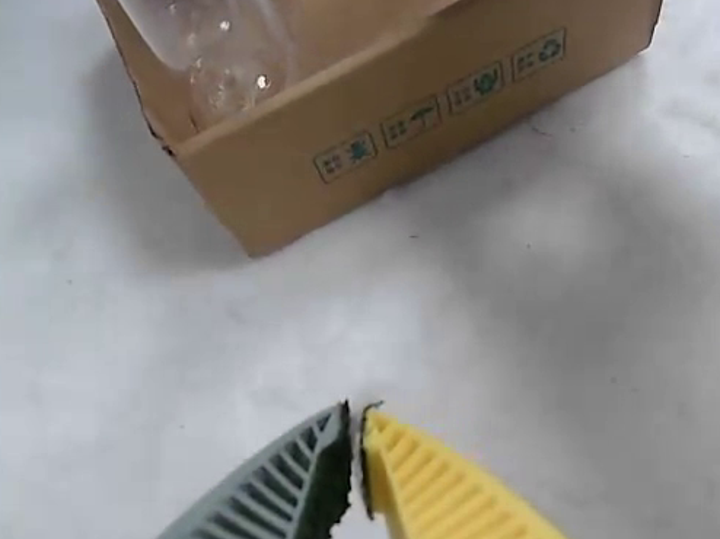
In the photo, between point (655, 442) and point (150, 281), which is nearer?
point (655, 442)

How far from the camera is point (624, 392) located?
170 mm

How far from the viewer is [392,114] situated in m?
0.200

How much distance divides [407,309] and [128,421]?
9.4 centimetres

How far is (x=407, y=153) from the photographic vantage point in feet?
0.711

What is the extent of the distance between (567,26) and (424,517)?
0.161 metres

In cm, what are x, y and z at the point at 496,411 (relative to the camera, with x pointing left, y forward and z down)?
(-3.8, 17.9, 3.9)

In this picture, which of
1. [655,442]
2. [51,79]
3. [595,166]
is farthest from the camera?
[51,79]

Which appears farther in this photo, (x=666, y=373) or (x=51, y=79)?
(x=51, y=79)

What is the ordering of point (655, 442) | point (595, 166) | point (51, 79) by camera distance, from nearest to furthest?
point (655, 442) < point (595, 166) < point (51, 79)

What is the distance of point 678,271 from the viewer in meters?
0.183

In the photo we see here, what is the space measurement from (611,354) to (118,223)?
18.0 centimetres

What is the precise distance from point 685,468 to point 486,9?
133mm

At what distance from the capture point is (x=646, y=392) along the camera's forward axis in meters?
0.169

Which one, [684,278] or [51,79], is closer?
[684,278]

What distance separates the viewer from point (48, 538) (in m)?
0.196

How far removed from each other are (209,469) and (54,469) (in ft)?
0.171

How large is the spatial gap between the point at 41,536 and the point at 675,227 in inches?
8.17

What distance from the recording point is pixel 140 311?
0.229 meters

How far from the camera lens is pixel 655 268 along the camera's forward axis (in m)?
0.185

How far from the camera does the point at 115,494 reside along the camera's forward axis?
19.7 cm

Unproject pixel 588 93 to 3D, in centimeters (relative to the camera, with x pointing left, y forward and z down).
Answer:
(-7.7, 22.3, -6.0)

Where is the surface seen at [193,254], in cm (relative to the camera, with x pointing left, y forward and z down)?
(5.8, 23.6, -0.5)
